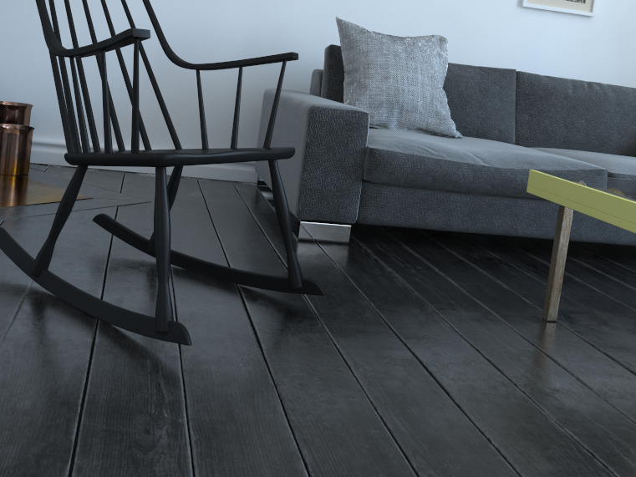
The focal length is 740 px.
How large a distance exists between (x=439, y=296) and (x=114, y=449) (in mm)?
1217

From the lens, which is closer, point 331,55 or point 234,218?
point 234,218

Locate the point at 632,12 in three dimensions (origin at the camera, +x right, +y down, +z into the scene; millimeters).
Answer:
(1724, -1232, 3930)

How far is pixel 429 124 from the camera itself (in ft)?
10.1

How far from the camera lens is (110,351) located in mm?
1502

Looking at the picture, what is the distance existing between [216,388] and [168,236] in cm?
32

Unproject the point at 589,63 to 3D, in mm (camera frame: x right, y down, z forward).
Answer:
(1481, -950, 3945)

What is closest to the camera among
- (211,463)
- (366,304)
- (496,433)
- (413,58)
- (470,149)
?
(211,463)

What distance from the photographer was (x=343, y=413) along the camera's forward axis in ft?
4.54

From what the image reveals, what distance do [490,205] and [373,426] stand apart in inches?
60.9

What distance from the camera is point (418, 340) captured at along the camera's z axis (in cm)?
180

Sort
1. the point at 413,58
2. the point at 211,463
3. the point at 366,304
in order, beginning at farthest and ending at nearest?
the point at 413,58 > the point at 366,304 > the point at 211,463

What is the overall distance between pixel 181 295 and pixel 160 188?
1.40ft

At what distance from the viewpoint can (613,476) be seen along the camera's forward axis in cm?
130

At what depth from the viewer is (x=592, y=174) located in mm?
2769

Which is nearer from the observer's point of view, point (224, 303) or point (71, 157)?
point (71, 157)

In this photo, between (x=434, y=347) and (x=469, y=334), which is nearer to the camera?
(x=434, y=347)

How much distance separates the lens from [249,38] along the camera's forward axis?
3.50 m

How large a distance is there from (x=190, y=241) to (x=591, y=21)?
8.80 ft

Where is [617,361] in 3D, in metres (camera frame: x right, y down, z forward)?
(0.72, 0.29, 1.85)

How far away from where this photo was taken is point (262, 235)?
8.60 ft

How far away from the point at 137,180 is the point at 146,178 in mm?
94

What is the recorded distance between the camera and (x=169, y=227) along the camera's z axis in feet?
5.04
